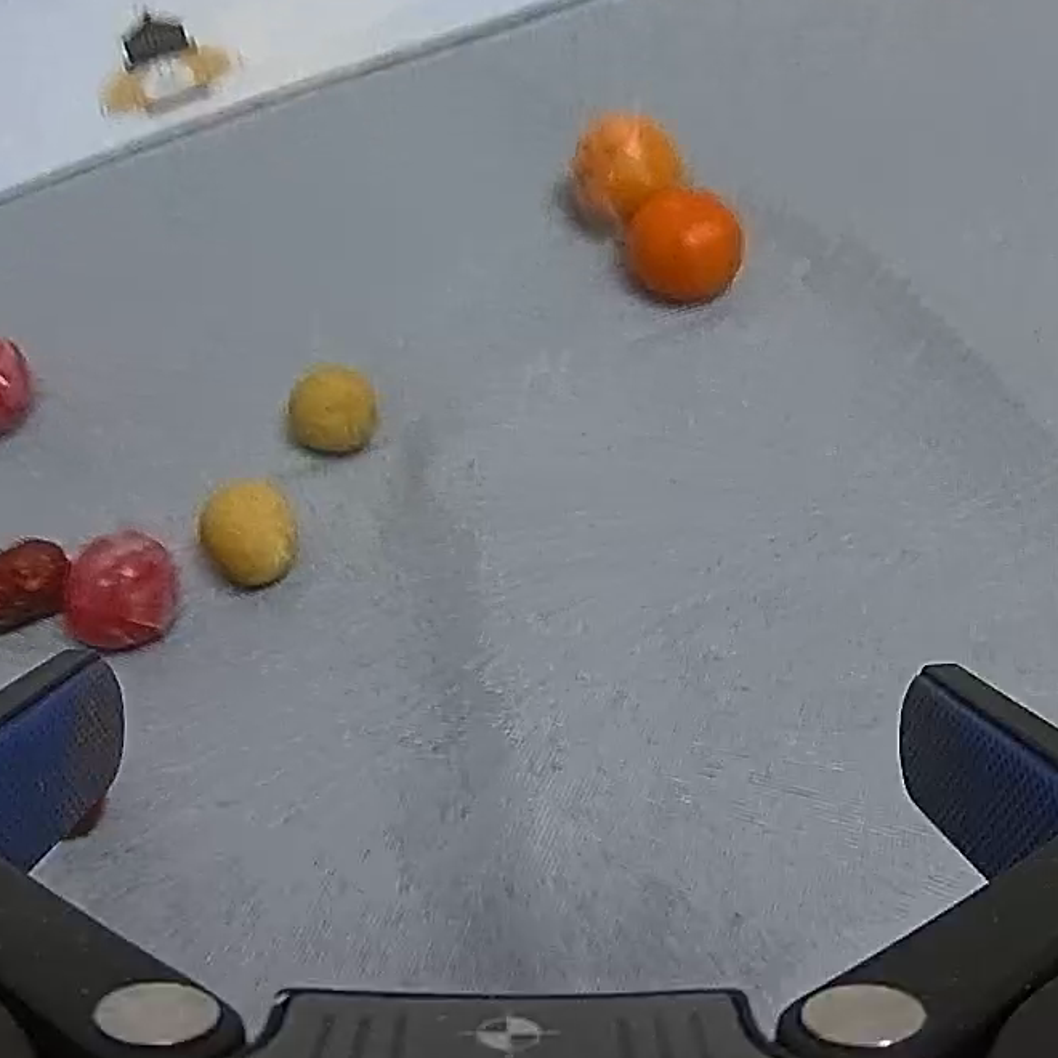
Operator: Would a ruler show the small orange located at (680, 247) as wider than 8cm? (Y/N)
Robot: N
Operator: As seen in the photo, which lies farther from the camera: the tan round fruit located at (244, 529) or the small orange located at (680, 247)? Reply in plain English.
Robot: I think the small orange.
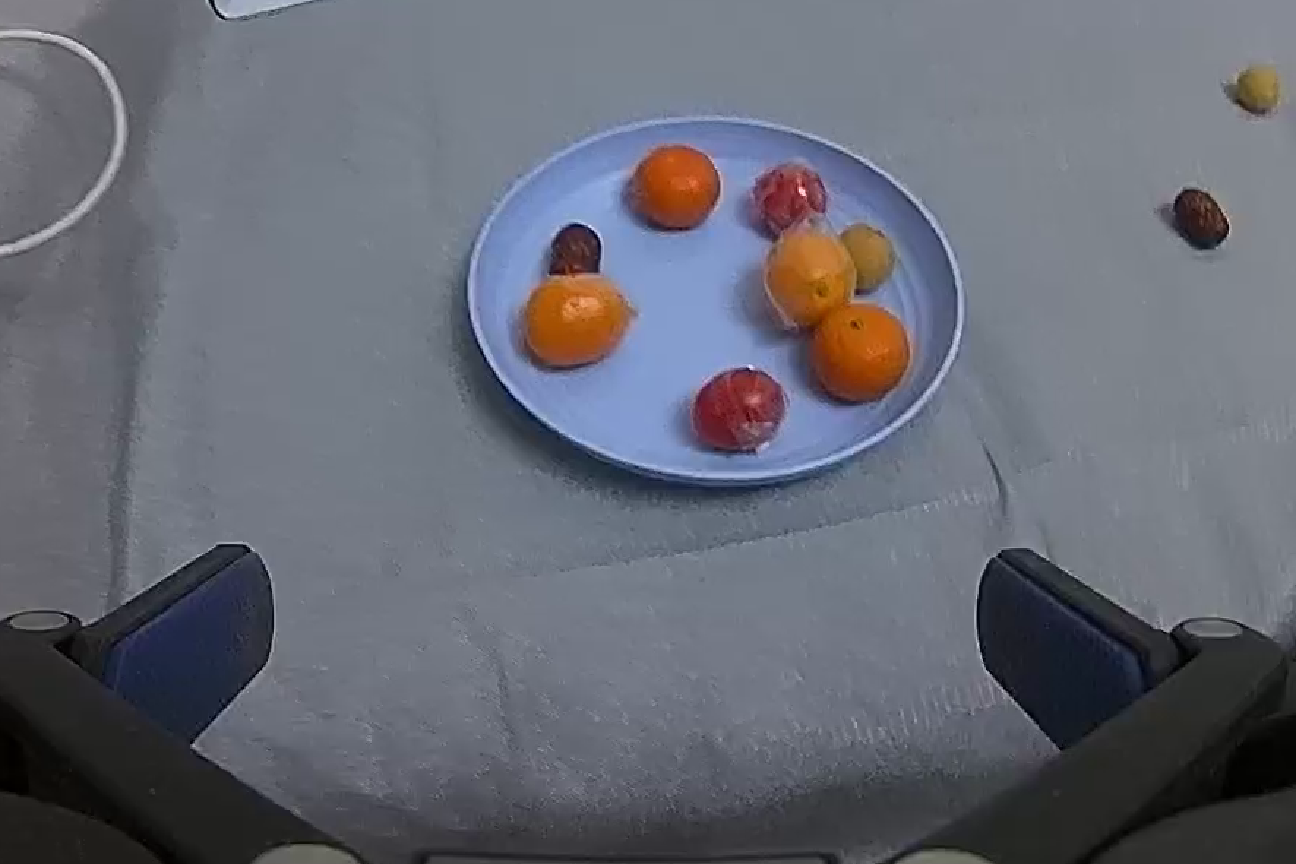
Operator: Would a ruler show the light blue plate as wider than 13cm? (Y/N)
Robot: Y
Operator: As seen in the photo, which lies farther from the camera: the red fruit located at (740, 404) or the small yellow round fruit located at (871, 252)? Reply in plain English.
Robot: I think the small yellow round fruit.
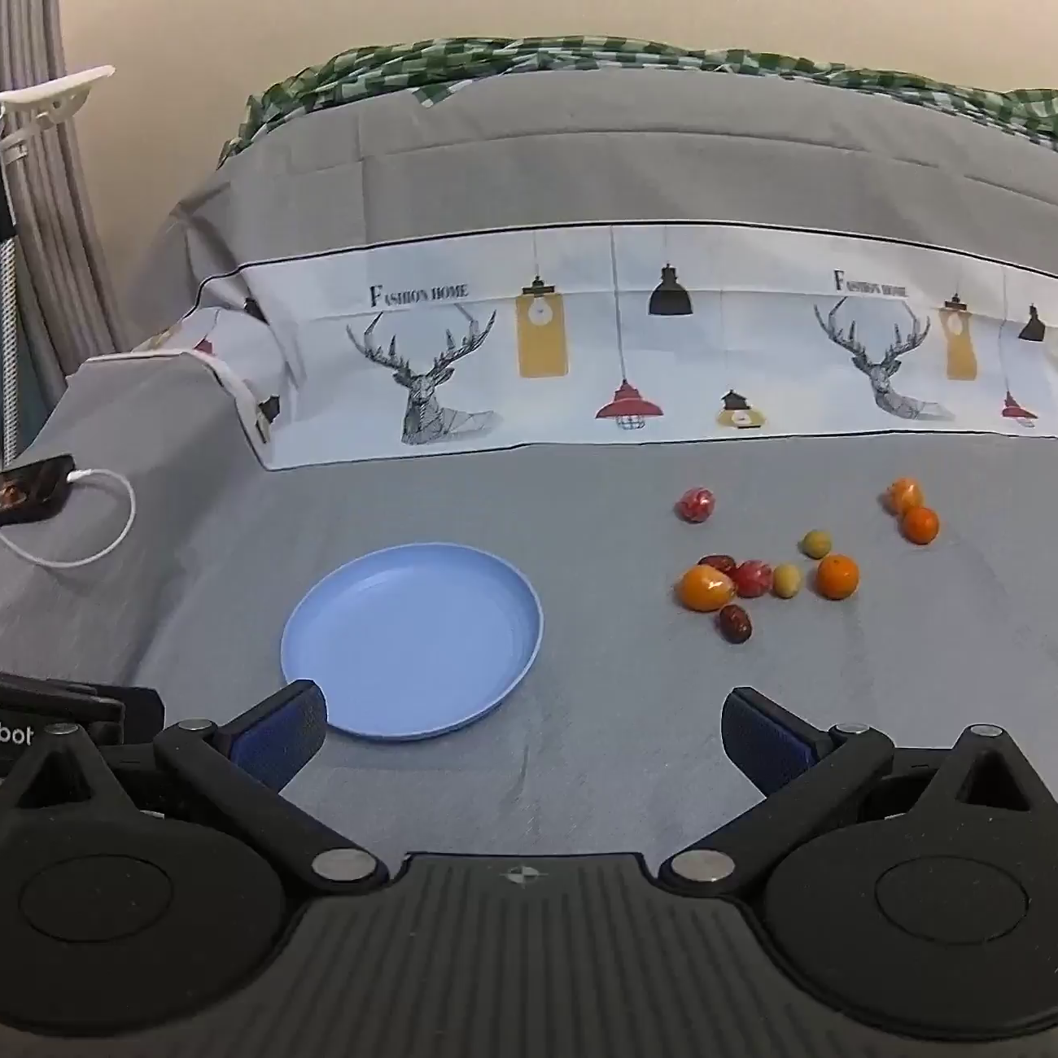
Operator: Would a ruler show the blue plate as wider than 39cm? (Y/N)
Robot: N
